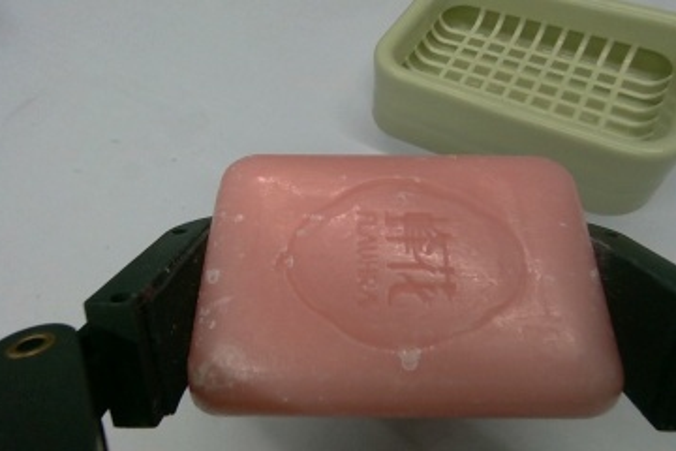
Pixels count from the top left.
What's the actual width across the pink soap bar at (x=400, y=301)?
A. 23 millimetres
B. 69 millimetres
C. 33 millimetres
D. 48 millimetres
D
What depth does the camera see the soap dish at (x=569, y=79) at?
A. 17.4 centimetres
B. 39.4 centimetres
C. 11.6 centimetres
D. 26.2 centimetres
A
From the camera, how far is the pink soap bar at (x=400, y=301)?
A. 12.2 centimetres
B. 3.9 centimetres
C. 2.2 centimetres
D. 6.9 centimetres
D
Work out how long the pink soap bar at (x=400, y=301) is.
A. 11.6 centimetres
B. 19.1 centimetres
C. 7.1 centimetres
C
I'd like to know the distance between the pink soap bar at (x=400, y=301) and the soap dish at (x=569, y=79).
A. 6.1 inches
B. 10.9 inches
A
